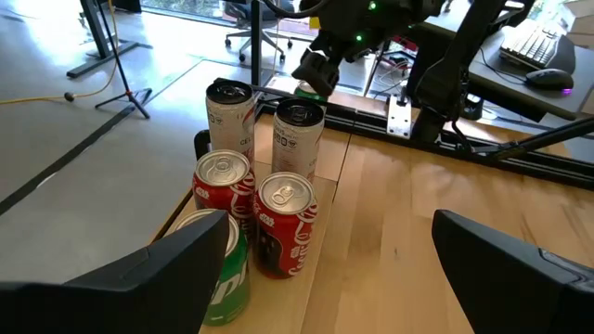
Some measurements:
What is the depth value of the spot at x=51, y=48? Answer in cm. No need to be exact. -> 269 centimeters.
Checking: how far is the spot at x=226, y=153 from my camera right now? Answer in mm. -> 328 millimeters.
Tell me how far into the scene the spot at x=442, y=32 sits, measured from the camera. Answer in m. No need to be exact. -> 0.83 meters.
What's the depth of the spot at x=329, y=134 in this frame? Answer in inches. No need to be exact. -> 26 inches.
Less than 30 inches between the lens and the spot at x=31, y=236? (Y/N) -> N.
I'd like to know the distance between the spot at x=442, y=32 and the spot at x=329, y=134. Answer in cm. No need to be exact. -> 48 centimeters.
